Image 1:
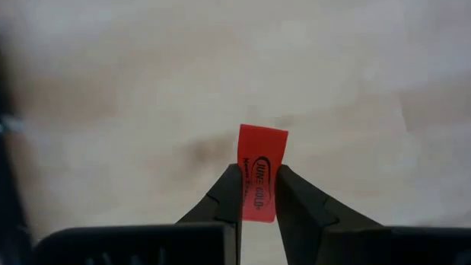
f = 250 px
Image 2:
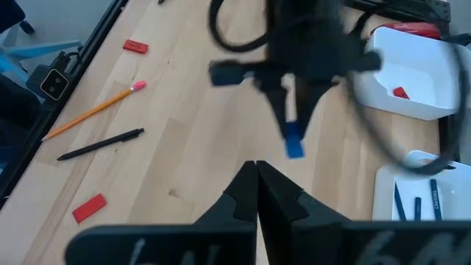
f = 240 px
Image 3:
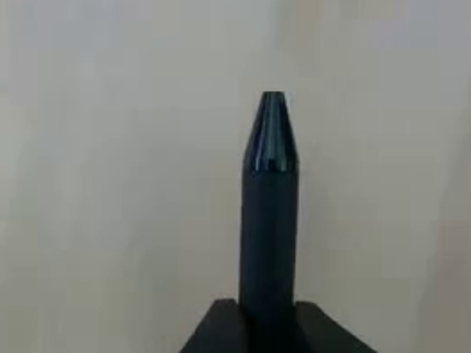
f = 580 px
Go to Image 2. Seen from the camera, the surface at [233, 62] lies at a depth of 23.4 cm.
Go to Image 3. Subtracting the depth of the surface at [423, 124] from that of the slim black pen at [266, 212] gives -4.0 cm.
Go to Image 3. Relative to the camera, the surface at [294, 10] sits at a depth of 13.2 cm.
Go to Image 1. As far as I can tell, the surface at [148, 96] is 25.4 cm from the camera.
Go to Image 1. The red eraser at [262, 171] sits 10.3 cm from the camera.
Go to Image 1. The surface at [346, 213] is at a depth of 6.4 cm.
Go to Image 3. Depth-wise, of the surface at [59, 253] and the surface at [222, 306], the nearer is the surface at [222, 306].
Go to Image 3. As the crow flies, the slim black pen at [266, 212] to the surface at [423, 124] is 5.7 cm.
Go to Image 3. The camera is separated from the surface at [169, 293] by 12.9 cm.
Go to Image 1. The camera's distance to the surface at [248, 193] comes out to 10.8 cm.
